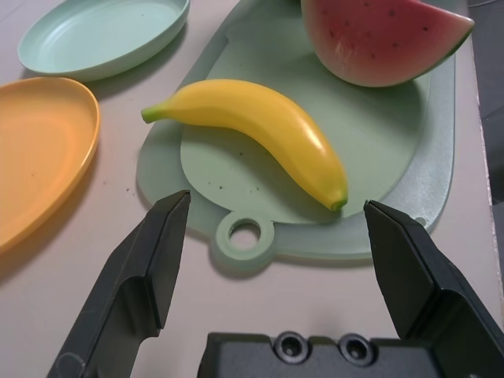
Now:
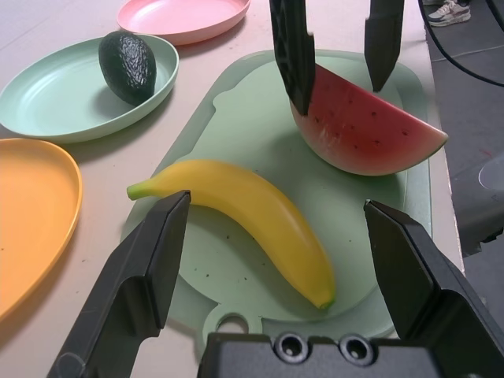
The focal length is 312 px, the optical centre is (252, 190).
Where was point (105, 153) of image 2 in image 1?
[122, 88]
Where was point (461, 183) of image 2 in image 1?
[497, 121]
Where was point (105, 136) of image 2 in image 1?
[121, 73]
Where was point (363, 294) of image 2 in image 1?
[377, 199]
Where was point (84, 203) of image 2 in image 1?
[104, 133]
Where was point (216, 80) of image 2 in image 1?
[229, 14]
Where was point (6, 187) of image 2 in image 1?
[32, 123]
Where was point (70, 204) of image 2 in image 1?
[90, 133]
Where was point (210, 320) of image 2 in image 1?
[223, 227]
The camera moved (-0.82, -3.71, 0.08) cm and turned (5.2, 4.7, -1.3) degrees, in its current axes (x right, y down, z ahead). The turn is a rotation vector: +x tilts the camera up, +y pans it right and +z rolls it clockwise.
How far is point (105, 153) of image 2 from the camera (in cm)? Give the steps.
Match in image 1: (122, 88)
Lens distortion: small
With the camera's turn undone = (122, 88) rotated by (-5.2, -4.7, 1.3) degrees = (97, 112)
Disparity in y = 112 - 153 = -41 px
Pixels from centre = 112 - 190 = -78 px
Depth = (focal length * move down - pixels from centre * move ahead) / disparity = (312 * (-3.71) - (-78) * 0.08) / (-41) = (-1157.52 - (-6.24)) / (-41) = -1151.28 / (-41) = 28.1 cm
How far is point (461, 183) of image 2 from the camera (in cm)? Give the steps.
Match in image 1: (497, 121)
Lens distortion: small
With the camera's turn undone = (497, 121) rotated by (-5.2, -4.7, 1.3) degrees = (456, 158)
Disparity in y = 158 - 183 = -25 px
Pixels from centre = 158 - 190 = -32 px
Depth = (focal length * move down - pixels from centre * move ahead) / disparity = (312 * (-3.71) - (-32) * 0.08) / (-25) = (-1157.52 - (-2.56)) / (-25) = -1154.96 / (-25) = 46.2 cm
